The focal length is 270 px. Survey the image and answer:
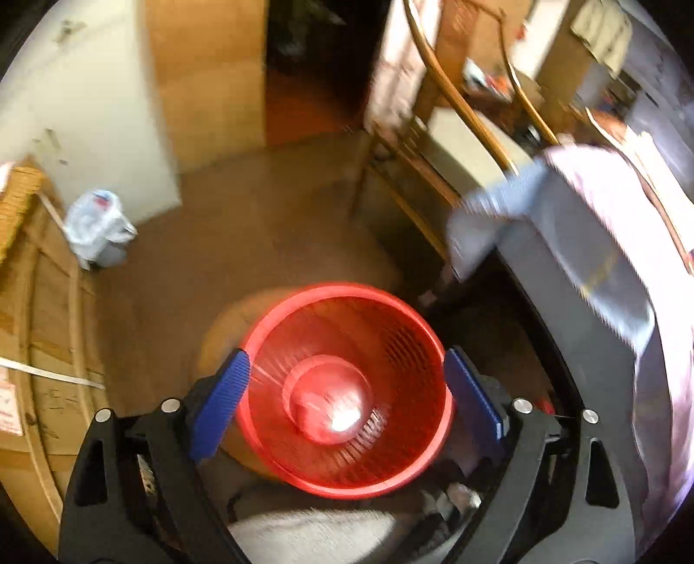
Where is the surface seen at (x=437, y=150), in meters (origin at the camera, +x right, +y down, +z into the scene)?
(0.235, -0.332, 0.612)

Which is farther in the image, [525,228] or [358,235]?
[358,235]

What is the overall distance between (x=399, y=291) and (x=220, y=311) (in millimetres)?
623

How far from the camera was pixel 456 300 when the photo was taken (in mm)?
345

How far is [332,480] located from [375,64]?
1816 millimetres

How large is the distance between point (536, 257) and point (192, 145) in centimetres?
149.0

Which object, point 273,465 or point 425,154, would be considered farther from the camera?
point 425,154

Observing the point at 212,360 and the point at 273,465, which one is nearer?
the point at 273,465

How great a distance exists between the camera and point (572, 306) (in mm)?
159

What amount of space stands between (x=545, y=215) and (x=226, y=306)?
85.4 centimetres

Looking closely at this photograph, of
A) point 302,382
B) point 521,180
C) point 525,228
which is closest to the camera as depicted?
point 521,180

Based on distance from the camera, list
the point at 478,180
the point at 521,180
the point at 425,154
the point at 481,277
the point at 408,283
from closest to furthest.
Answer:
the point at 521,180
the point at 481,277
the point at 478,180
the point at 425,154
the point at 408,283

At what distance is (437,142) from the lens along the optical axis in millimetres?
601

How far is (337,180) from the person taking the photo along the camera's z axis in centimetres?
119.1

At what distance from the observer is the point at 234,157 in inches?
46.87

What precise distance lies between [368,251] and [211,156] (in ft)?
3.392

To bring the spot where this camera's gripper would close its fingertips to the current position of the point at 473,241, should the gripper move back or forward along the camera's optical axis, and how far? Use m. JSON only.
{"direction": "forward", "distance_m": 0.086}

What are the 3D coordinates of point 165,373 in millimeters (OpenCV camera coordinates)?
(-569, 299, 650)

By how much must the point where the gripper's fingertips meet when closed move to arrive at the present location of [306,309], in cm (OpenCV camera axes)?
(-4.5, -0.1, 15.3)

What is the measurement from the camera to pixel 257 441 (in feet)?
0.603

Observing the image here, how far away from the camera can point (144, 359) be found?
649 millimetres

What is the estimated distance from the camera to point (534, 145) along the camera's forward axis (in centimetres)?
150.0

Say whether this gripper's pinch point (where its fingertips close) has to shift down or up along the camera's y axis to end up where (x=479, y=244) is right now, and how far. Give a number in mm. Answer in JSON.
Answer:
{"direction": "up", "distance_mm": 65}

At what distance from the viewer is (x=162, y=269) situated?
80.8 centimetres

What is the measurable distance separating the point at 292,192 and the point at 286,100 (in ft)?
3.823

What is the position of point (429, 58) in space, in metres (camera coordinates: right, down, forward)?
(0.188, -0.505, 0.437)

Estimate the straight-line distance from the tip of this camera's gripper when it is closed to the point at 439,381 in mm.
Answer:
174
